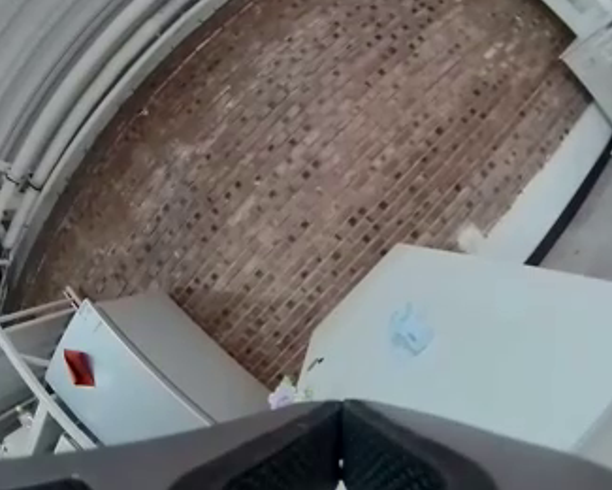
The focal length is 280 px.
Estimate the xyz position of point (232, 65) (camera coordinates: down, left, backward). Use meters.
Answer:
(-1.102, 0.471, -1.599)

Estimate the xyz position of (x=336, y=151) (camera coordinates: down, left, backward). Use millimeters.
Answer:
(-520, -161, -1539)

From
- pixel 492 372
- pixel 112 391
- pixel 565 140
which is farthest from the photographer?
pixel 565 140

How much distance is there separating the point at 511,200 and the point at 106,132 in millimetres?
2616

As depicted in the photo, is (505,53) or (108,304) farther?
(505,53)

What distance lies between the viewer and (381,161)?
1.515 m

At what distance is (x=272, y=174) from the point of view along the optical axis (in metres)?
1.574

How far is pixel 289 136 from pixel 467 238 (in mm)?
1174

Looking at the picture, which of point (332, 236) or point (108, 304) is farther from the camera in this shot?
point (332, 236)

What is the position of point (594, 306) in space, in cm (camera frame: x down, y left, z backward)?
(6.0, -29.0, -19.9)

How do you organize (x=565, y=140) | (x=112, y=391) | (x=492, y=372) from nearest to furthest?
1. (x=492, y=372)
2. (x=112, y=391)
3. (x=565, y=140)

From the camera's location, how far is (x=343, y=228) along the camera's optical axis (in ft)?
5.041

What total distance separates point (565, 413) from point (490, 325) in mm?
187

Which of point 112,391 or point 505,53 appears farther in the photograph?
point 505,53

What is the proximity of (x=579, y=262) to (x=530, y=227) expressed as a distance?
37.1 cm

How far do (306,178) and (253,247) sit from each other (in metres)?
0.483

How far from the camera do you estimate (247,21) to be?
5.227 ft

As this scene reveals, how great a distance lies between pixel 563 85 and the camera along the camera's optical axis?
4.532 feet

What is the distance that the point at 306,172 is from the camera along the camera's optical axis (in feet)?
5.104

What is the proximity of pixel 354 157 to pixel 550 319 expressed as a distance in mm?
1406

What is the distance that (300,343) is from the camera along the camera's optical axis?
61.66 inches

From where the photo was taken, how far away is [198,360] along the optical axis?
4.207 ft

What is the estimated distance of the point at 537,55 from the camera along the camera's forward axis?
140.3cm
